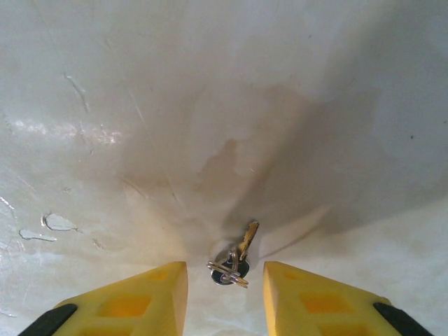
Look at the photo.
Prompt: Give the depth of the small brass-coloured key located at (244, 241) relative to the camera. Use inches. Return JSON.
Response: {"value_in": 3.6}

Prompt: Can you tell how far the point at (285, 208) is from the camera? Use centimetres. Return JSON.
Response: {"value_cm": 8.6}

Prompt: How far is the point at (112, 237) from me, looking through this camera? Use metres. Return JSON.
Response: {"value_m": 0.089}

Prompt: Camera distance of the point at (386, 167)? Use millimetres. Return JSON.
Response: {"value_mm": 80}

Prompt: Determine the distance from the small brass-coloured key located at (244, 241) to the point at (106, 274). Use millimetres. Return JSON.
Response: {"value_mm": 52}

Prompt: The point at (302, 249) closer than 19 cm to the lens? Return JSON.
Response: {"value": true}

